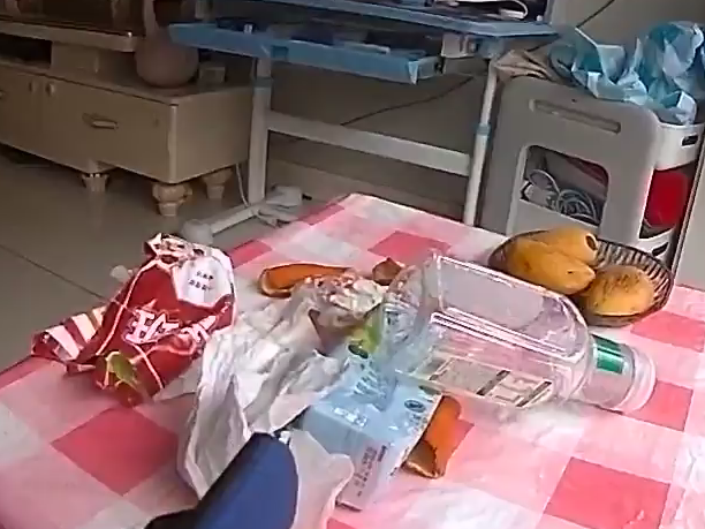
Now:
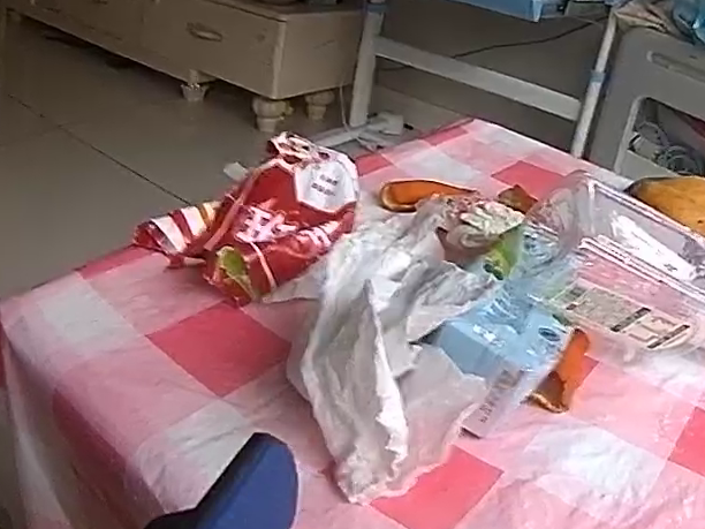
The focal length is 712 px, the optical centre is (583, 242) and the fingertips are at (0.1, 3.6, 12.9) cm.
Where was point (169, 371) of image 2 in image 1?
[74, 475]
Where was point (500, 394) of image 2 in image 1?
[370, 469]
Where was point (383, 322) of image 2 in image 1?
[248, 415]
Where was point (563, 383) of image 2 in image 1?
[435, 450]
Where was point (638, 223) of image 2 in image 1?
[490, 289]
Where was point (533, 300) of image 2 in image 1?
[399, 374]
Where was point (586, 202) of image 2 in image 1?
[435, 277]
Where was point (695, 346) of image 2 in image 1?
[565, 398]
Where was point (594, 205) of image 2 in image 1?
[443, 280]
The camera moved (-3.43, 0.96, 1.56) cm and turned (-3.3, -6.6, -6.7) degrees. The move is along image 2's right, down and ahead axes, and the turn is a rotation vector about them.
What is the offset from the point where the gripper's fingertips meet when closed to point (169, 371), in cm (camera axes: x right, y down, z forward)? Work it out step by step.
In image 1: (74, 475)
Lens distortion: too large to triangulate
Depth ≈ 27.0 cm
Right of the camera ≈ -18.1 cm
Down from the camera ≈ 5.7 cm
From the fingertips = (right, down, depth) − fingertips = (-18.1, 5.7, 27.0) − (0.1, 3.6, 12.9) = (-18.2, 2.1, 14.1) cm
Would the fingertips close on that exact spot? no
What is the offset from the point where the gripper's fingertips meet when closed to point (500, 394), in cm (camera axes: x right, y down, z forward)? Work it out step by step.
In image 1: (370, 469)
Lens distortion: too large to triangulate
Depth ≈ 28.8 cm
Right of the camera ≈ -3.4 cm
Down from the camera ≈ 6.3 cm
From the fingertips = (right, down, depth) − fingertips = (-3.4, 6.3, 28.8) − (0.1, 3.6, 12.9) = (-3.5, 2.7, 15.9) cm
Would the fingertips close on that exact spot? no
